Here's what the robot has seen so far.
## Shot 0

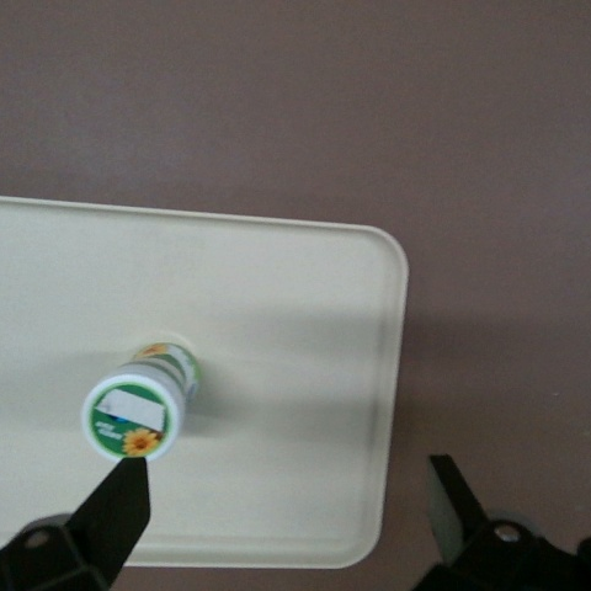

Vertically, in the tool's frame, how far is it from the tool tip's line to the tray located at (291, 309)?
Up 18 mm
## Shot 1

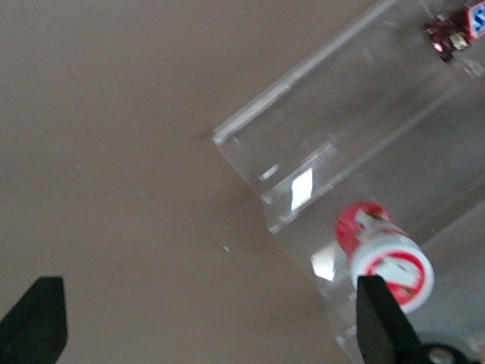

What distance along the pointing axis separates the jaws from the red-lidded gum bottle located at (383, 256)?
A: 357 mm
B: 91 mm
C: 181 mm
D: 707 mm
C
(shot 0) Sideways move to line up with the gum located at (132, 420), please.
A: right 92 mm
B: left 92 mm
B
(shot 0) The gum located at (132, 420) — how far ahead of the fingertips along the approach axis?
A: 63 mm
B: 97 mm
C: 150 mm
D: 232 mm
B
